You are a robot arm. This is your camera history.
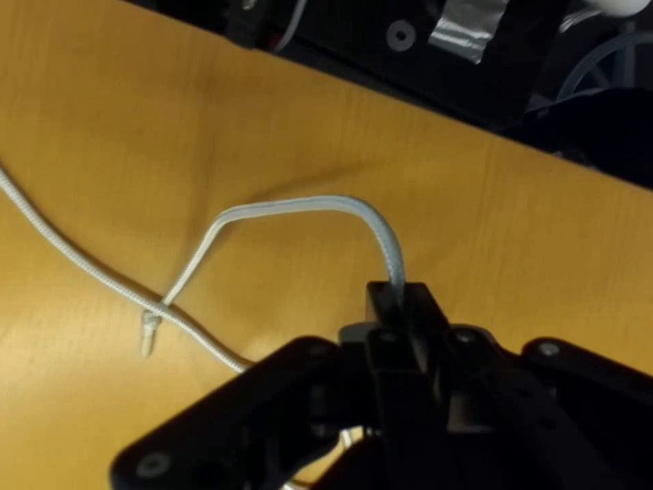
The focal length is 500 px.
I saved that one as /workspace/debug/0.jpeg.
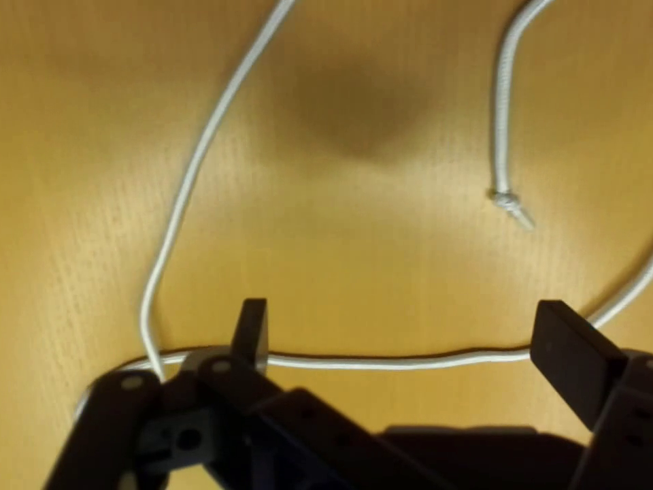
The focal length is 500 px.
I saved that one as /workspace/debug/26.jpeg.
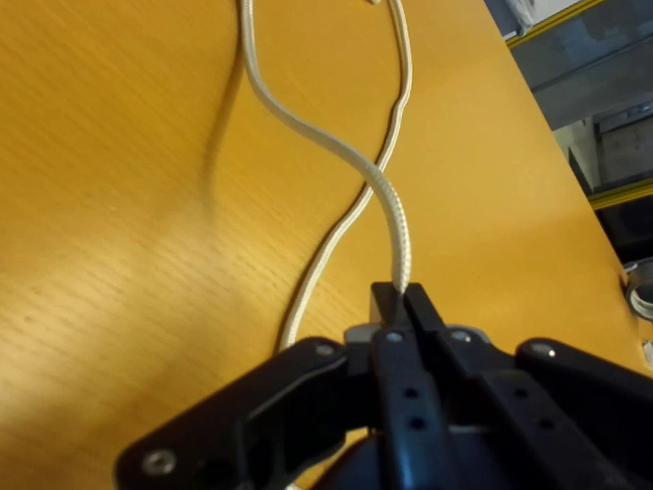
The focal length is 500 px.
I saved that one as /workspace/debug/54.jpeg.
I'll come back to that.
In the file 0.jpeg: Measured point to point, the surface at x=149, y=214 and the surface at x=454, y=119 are 22.4cm apart.
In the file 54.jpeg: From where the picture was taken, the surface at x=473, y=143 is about 48.9cm away.
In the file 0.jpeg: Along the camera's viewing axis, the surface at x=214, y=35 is 32.1cm out.
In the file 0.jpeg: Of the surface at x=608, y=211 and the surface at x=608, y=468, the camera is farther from the surface at x=608, y=211.
